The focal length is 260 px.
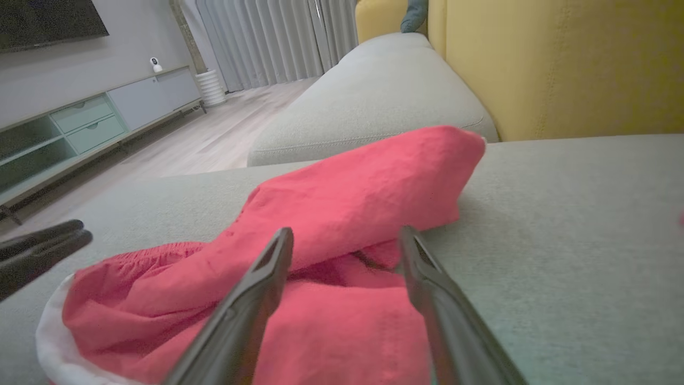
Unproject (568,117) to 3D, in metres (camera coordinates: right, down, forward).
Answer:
(0.349, -0.148, 0.394)

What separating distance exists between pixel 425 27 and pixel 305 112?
189.3cm

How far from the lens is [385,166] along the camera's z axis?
0.563 ft

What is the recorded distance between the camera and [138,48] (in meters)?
2.433

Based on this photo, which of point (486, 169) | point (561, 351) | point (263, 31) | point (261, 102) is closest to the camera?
point (561, 351)

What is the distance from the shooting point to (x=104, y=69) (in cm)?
214.9

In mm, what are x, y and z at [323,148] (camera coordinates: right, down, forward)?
(-40, -139, 560)

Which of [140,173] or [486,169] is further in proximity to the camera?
[140,173]

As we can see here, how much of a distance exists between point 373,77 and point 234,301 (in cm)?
88.0

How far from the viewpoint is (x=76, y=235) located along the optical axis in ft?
0.655

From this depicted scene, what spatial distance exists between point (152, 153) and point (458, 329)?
8.258 ft

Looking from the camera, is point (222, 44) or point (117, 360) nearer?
point (117, 360)

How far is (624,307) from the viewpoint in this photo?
135 millimetres

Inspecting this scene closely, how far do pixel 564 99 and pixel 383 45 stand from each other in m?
1.458

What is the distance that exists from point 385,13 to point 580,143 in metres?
2.558

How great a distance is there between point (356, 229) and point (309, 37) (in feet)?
12.683

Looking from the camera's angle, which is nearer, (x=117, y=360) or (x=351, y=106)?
(x=117, y=360)

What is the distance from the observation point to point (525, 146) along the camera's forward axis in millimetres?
310

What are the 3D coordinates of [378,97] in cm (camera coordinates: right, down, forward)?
(8.8, -28.0, 63.3)

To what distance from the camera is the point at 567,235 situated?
0.180m

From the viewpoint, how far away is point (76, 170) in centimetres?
195.2

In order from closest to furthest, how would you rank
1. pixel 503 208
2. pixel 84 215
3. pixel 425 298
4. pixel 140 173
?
pixel 425 298
pixel 503 208
pixel 84 215
pixel 140 173

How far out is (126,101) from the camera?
206.3 centimetres
